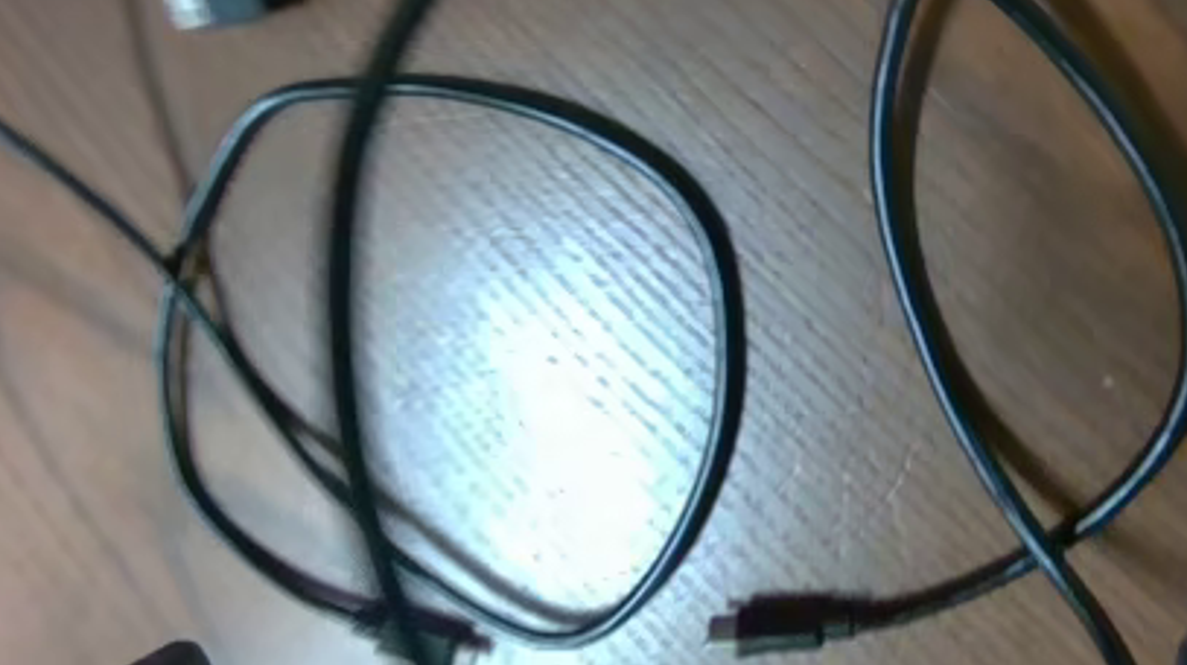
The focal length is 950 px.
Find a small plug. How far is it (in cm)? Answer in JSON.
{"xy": [777, 622], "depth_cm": 20.9}
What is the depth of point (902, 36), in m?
0.17
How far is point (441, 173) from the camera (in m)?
0.22
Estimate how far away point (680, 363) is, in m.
0.20
